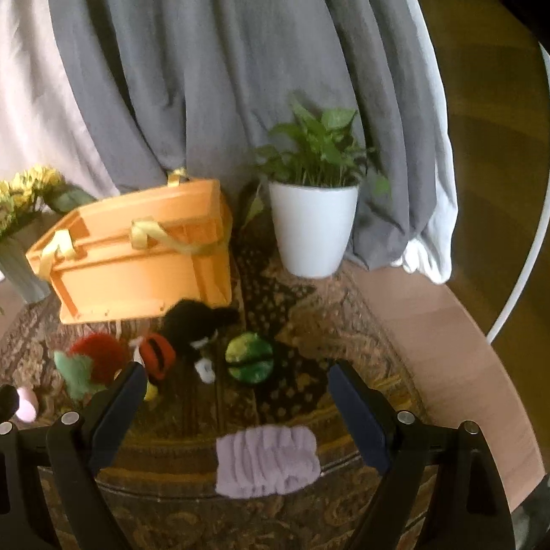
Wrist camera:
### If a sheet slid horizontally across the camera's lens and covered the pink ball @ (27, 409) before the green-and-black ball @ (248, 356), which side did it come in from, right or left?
left

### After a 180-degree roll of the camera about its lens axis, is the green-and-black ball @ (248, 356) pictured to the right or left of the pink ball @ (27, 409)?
left

